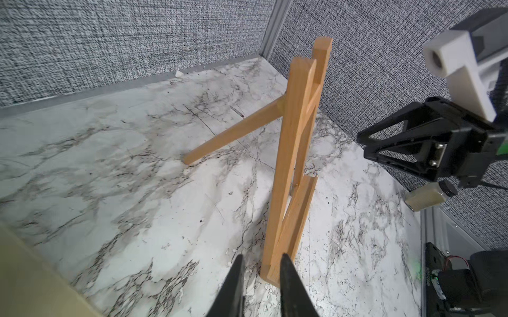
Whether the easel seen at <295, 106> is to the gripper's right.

yes

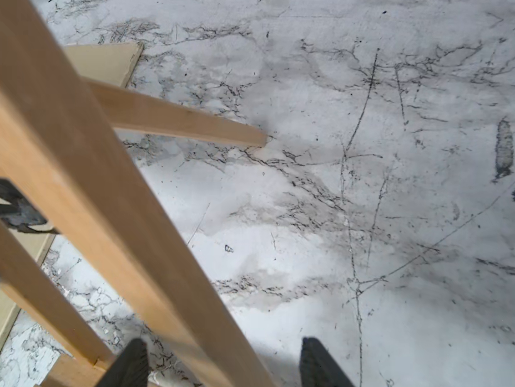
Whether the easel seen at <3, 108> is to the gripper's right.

no

